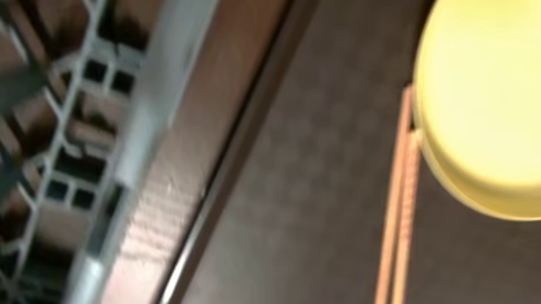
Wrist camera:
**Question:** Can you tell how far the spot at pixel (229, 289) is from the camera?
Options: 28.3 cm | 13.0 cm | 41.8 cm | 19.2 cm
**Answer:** 28.3 cm

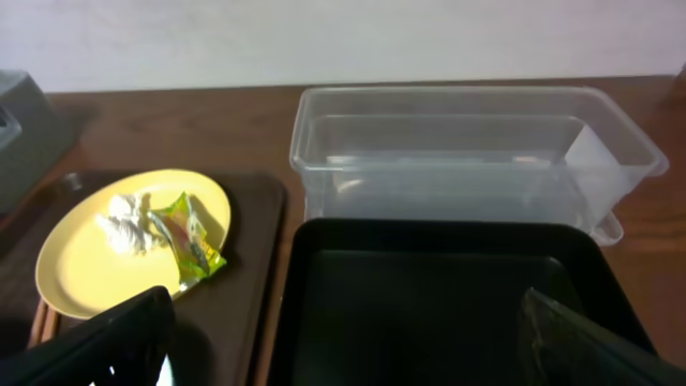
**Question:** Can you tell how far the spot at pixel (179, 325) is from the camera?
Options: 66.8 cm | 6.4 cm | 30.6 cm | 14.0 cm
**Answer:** 30.6 cm

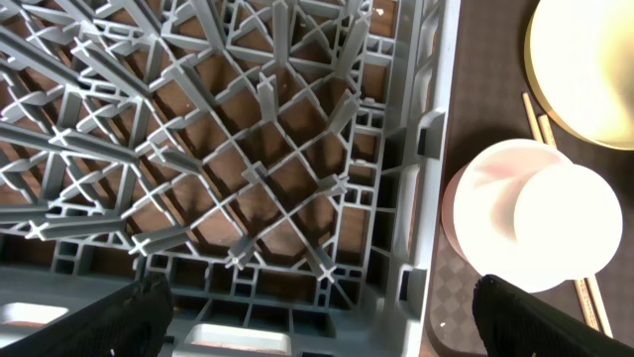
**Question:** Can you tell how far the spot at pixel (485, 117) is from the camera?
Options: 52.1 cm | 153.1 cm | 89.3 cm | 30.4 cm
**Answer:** 30.4 cm

